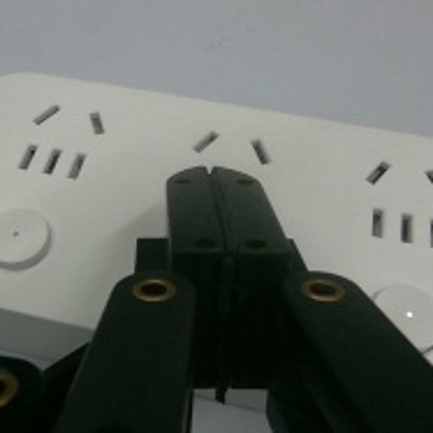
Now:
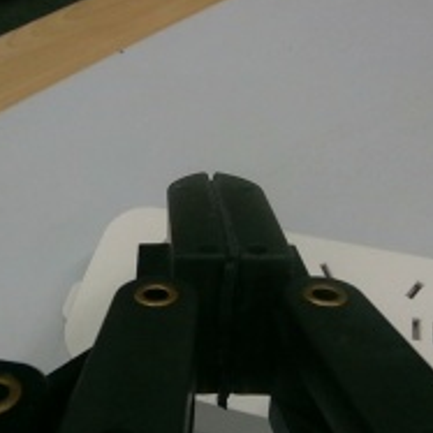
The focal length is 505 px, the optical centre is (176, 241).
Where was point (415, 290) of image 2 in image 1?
[379, 173]
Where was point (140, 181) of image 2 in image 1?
[42, 61]
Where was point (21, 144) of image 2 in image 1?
out of view
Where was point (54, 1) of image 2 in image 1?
out of view
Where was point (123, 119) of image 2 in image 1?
out of view
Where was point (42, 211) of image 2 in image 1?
out of view
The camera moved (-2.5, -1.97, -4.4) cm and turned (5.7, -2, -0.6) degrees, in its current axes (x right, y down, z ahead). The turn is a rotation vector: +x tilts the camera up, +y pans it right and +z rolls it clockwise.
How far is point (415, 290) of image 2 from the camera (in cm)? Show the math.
Same point in image 1: (379, 173)
Lens distortion: small
Corrected for the turn = (379, 173) rotated by (-5.7, 2, 0.6) degrees = (398, 225)
Parallax in y = 225 - 290 = -65 px
Pixels from centre = 225 - 241 = -16 px
Depth = (focal length * move down - pixels from centre * move ahead) / parallax = (505 * (-1.97) - (-16) * (-4.4)) / (-65) = (-994.85 - 70.4) / (-65) = -1065.25 / (-65) = 16.4 cm
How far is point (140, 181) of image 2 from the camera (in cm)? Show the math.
Same point in image 1: (42, 61)
Lens distortion: small
Corrected for the turn = (42, 61) rotated by (-5.7, 2, 0.6) degrees = (66, 116)
Parallax in x = 66 - 140 = -74 px
Pixels from centre = 66 - 176 = -110 px
Depth = (focal length * move right - pixels from centre * move ahead) / parallax = (505 * (-2.5) - (-110) * (-4.4)) / (-74) = (-1262.5 - 484) / (-74) = -1746.5 / (-74) = 23.6 cm
